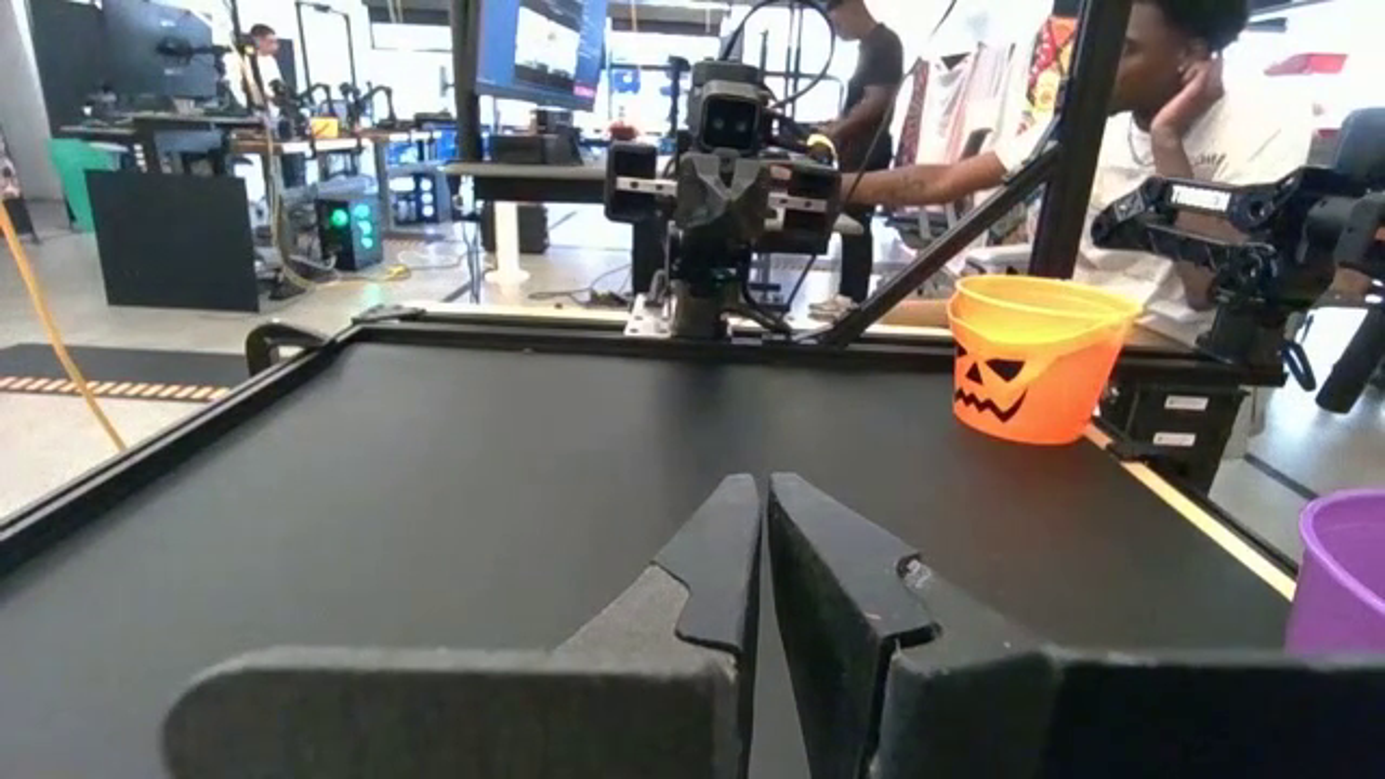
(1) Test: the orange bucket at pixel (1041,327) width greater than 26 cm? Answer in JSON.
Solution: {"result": false}
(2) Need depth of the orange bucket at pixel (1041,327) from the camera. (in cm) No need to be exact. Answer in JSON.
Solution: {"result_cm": 54}
